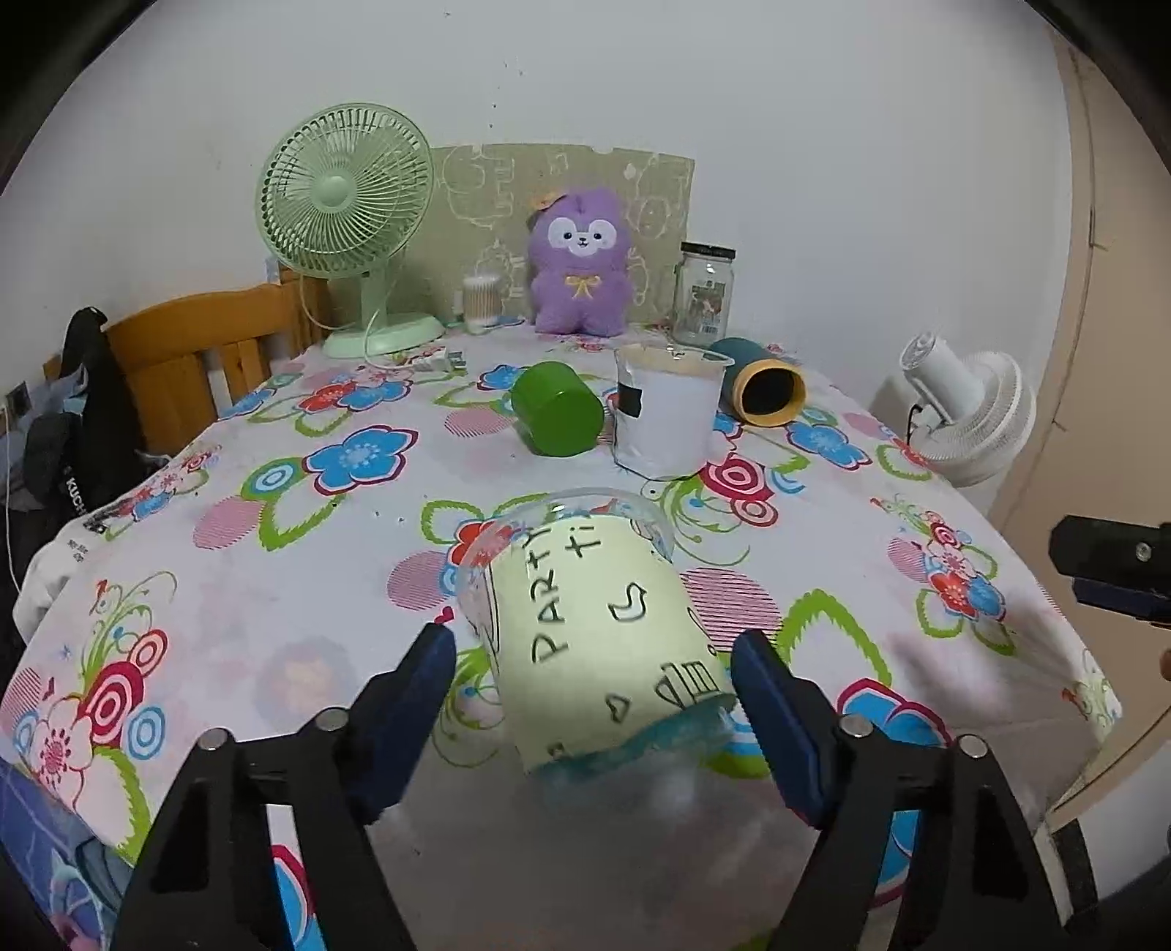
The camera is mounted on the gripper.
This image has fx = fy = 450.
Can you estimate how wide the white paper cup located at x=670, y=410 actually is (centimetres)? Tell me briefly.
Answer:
Roughly 6.2 centimeters.
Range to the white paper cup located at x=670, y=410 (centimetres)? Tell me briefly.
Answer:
The depth is 25.1 centimeters.
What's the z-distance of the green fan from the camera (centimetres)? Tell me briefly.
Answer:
It's roughly 35.3 centimeters from the lens.
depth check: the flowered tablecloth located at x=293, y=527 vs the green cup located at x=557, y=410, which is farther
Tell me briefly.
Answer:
The green cup is the farther one.
